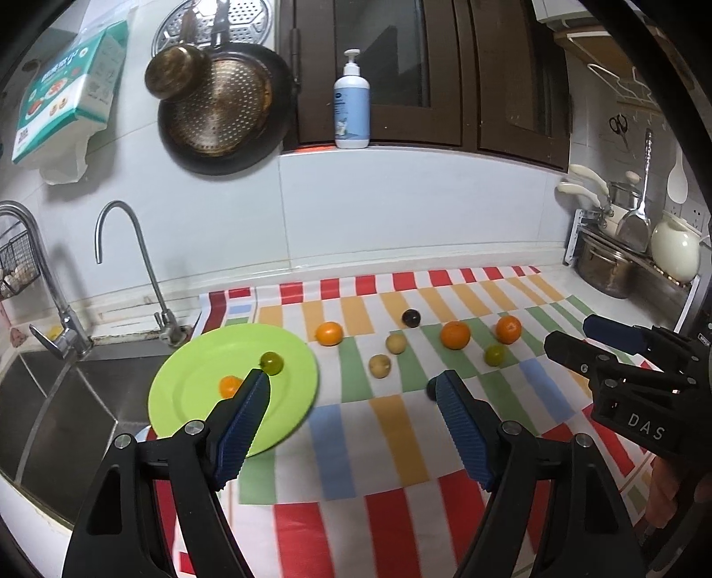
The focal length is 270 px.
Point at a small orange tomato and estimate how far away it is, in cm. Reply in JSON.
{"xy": [329, 334], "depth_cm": 36.1}
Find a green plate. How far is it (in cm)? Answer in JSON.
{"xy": [184, 392], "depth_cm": 28.5}
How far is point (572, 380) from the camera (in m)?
0.276
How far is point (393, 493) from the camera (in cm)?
19.5
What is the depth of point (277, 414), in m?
0.262
